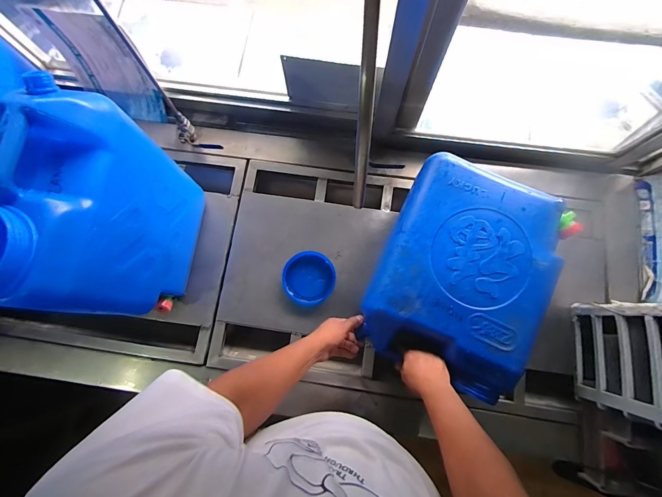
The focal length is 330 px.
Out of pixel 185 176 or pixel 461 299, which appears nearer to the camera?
pixel 461 299

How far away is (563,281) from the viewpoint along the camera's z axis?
2.746 feet

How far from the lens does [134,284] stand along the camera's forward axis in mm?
587

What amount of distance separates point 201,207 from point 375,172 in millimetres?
447

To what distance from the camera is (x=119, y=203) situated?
1.700ft

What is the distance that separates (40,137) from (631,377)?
1.066 metres

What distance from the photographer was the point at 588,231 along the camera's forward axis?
33.56 inches

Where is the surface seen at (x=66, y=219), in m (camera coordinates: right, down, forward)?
(-0.356, -0.040, 0.443)

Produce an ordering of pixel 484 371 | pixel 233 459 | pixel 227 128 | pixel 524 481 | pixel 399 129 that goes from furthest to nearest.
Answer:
pixel 524 481 > pixel 227 128 > pixel 399 129 > pixel 484 371 > pixel 233 459

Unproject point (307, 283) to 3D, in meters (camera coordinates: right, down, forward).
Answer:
(-0.055, 0.084, 0.790)

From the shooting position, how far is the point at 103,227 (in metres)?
0.493

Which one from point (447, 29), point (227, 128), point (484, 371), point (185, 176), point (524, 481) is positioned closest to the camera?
point (447, 29)

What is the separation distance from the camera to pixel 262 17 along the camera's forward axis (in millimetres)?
1092

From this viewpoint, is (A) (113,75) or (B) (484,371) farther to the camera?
(A) (113,75)

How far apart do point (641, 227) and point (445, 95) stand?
2.041 ft

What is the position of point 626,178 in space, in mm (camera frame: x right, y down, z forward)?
(774, -183, 863)

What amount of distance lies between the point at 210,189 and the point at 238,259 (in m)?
0.204

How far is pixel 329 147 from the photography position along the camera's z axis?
921 mm

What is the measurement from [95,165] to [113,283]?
18.6cm

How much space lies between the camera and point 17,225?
40.3 cm

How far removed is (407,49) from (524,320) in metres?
0.530

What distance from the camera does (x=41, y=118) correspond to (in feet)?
1.477

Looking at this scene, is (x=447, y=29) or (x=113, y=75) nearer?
(x=447, y=29)
